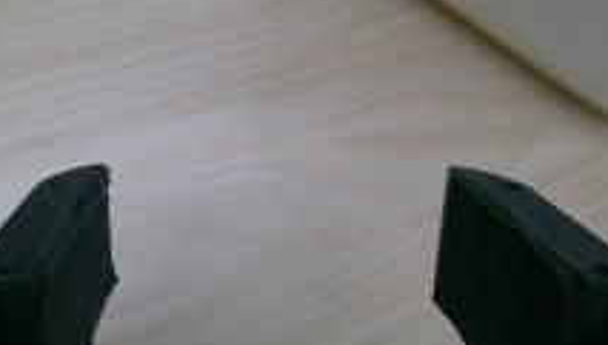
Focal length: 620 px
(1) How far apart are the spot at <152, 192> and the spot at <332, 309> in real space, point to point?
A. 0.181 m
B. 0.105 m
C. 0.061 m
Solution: C. 0.061 m
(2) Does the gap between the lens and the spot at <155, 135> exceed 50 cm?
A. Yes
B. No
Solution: B. No
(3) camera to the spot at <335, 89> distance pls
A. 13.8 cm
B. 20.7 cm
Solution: B. 20.7 cm
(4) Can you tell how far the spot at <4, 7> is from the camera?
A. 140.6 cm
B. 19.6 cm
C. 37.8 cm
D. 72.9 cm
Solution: B. 19.6 cm
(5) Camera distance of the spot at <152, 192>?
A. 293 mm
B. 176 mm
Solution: B. 176 mm
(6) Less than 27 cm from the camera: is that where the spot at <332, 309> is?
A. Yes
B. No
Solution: A. Yes
